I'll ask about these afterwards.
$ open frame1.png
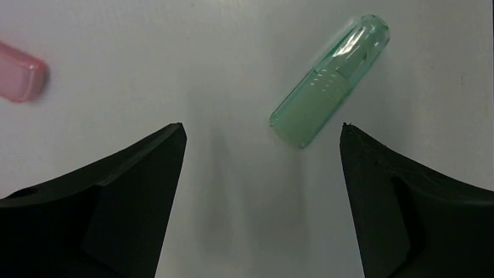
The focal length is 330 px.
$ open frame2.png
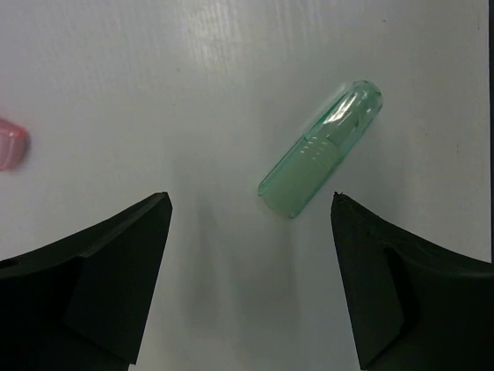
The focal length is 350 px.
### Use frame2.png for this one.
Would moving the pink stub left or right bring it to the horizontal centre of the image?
right

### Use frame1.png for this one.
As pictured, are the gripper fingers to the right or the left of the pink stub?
right

